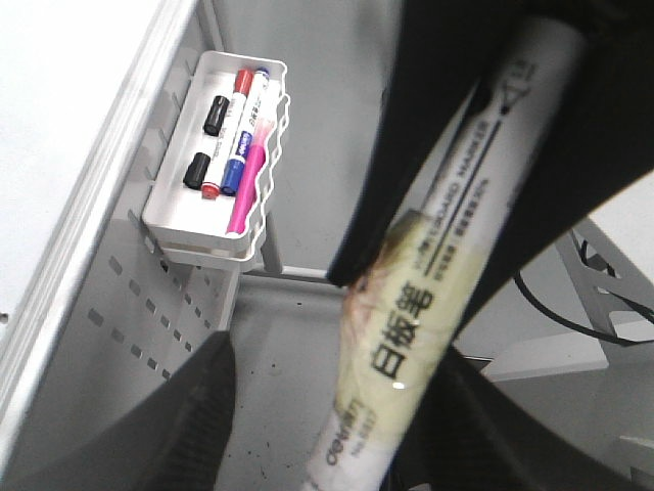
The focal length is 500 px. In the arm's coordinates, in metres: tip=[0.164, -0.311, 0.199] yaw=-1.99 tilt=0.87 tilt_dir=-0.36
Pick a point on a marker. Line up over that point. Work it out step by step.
Marker: at (243, 77)
Where the gripper would land: (325, 368)
Gap right in the picture ~ -0.093 m
Gap up in the picture ~ 0.335 m
Picture right, in the arm's axes = (cos(yaw), sin(yaw)) = (cos(-1.99), sin(-1.99)) = (-0.407, -0.913)
Picture up, in the arm's axes = (-sin(yaw), cos(yaw)) = (0.913, -0.407)
Move = gap right * picture right + gap up * picture up = -0.093 * (-0.407, -0.913) + 0.335 * (0.913, -0.407) = (0.344, -0.051) m
Target = tip + move = (0.164, -0.311) + (0.344, -0.051) = (0.508, -0.362) m
Distance to move = sqrt(0.344**2 + (-0.051)**2) = 0.348 m
Lined up already (within 0.02 m)? 0.348 >= 0.02, so no
